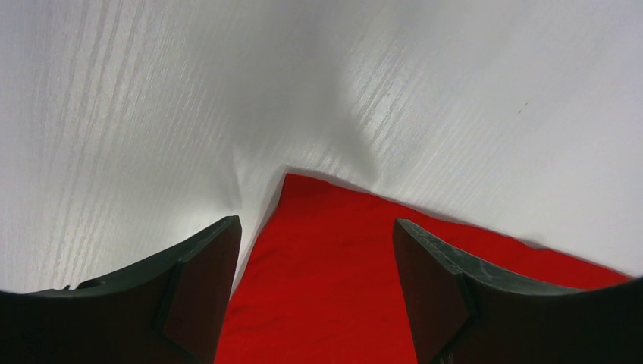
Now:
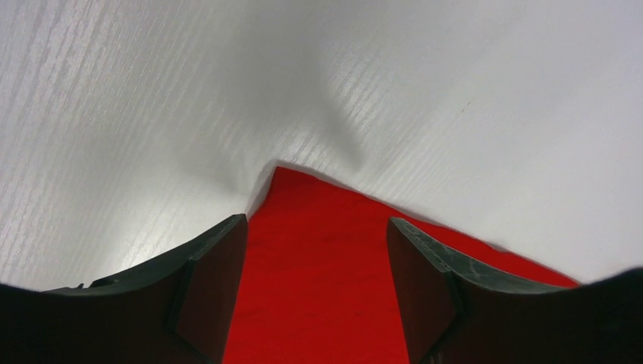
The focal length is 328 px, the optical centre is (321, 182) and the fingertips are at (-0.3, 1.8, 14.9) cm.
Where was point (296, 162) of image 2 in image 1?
[308, 167]
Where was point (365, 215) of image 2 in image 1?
[386, 218]
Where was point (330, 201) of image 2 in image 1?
[349, 205]
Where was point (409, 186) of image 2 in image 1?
[432, 187]
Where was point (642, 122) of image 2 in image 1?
out of view
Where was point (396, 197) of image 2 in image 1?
[415, 198]
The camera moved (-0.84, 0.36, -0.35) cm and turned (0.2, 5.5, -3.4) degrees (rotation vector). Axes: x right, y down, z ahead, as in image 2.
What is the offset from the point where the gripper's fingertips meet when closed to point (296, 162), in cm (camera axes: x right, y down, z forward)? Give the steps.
In image 1: (308, 167)
Lens distortion: small
Without the rotation = (308, 167) rotated by (-0.2, -5.5, 3.4) degrees = (277, 166)
Disparity in x = 277 - 296 = -19 px
Pixels from centre = 277 - 321 = -44 px
Depth = (focal length × move right - pixels from centre × move ahead) / disparity = (328 × (-0.84) - (-44) × (-0.35)) / (-19) = (-275.52 - 15.4) / (-19) = -290.92 / (-19) = 15.3 cm
Right of the camera = (x - centre x) × depth / focal length = (296 - 321) × 15.3 / 328 = -1.2 cm
Down from the camera = (y - centre y) × depth / focal length = (162 - 182) × 15.3 / 328 = -0.9 cm
From the fingertips = (right, down, depth) - fingertips = (-1.2, -0.9, 15.3) - (-0.3, 1.8, 14.9) = (-0.9, -2.7, 0.4) cm
Between the fingers? no
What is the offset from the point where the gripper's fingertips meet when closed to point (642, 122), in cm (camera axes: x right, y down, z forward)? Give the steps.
In image 1: out of view, so can't triangulate
Estimated depth ≈ 18.7 cm
Right of the camera ≈ 18.5 cm
Down from the camera ≈ -3.5 cm
From the fingertips = (right, down, depth) - fingertips = (18.5, -3.5, 18.7) - (-0.3, 1.8, 14.9) = (18.8, -5.3, 3.8) cm
Between the fingers? no
